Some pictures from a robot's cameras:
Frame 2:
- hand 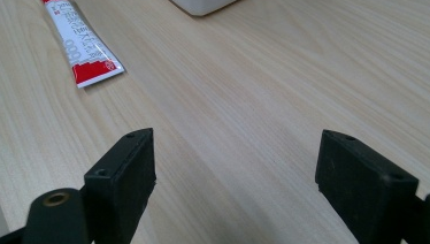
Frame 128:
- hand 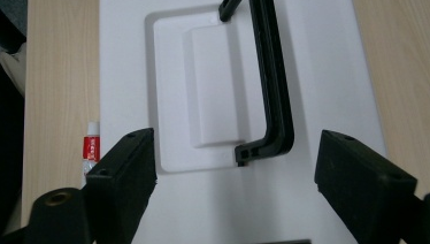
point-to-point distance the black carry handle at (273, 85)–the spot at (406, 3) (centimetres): 33
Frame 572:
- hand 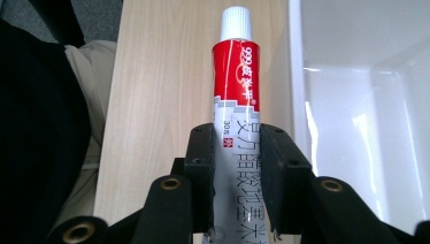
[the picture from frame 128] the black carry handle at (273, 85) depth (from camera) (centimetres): 12
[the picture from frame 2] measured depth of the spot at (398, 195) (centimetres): 7
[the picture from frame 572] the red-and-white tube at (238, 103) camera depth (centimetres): 10
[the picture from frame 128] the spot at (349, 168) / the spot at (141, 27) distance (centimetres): 15
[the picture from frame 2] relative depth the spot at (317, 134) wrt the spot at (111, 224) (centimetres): 10
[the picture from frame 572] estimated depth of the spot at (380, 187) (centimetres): 26
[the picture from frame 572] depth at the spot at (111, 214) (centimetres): 25
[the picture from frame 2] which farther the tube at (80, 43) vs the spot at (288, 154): tube at (80, 43)
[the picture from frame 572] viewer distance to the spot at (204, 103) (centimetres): 28
